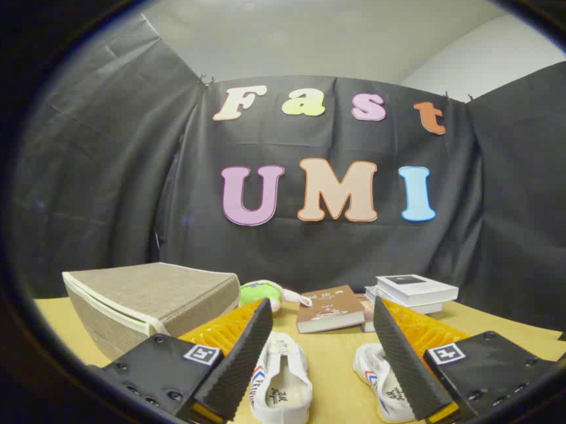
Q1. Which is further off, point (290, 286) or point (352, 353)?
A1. Point (290, 286).

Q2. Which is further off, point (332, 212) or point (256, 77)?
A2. Point (256, 77).

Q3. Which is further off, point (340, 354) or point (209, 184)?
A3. Point (209, 184).

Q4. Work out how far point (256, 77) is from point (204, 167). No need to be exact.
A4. 30 inches.

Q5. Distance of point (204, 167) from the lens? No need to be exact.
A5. 41 inches.

